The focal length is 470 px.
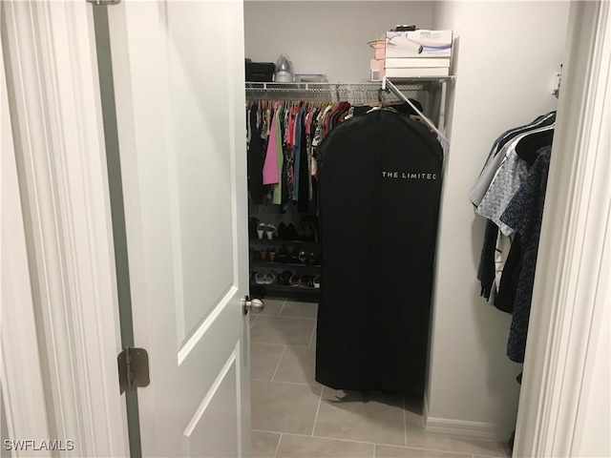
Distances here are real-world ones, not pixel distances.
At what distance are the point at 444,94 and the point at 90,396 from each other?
2.06 m

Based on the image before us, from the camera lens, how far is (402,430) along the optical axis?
2408mm

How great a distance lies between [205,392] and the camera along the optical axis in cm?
126

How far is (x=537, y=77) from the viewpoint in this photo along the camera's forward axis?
76.5 inches

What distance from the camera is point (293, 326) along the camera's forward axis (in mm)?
3578

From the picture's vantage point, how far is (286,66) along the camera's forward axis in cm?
366

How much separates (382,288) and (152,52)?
5.95 ft

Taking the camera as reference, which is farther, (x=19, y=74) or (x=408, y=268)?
(x=408, y=268)

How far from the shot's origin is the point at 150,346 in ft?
3.04

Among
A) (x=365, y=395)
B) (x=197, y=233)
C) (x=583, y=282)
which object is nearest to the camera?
(x=583, y=282)

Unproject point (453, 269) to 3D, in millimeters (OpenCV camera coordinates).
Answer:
(693, 189, 2201)

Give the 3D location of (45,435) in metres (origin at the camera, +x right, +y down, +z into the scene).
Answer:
(-0.48, 0.38, 0.87)

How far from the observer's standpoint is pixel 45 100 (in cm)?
73

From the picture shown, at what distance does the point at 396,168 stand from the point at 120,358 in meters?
1.68

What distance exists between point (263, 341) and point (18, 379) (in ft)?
8.52

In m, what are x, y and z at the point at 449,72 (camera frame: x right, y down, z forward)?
(0.65, -0.71, 2.13)

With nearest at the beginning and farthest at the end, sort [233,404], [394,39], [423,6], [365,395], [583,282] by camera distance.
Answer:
1. [583,282]
2. [233,404]
3. [394,39]
4. [365,395]
5. [423,6]

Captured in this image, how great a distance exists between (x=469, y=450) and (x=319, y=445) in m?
0.72

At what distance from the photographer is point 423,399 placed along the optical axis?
2.54 metres

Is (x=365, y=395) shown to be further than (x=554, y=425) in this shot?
Yes

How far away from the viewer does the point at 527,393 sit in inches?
41.1

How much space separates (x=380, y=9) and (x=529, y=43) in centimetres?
200

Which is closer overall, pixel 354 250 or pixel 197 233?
pixel 197 233
